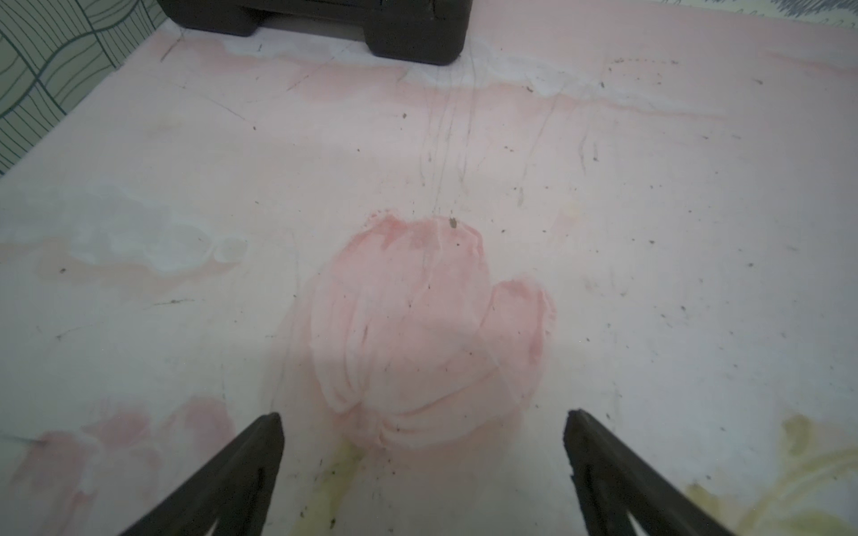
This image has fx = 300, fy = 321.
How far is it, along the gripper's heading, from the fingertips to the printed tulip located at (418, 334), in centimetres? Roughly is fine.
about 5 centimetres
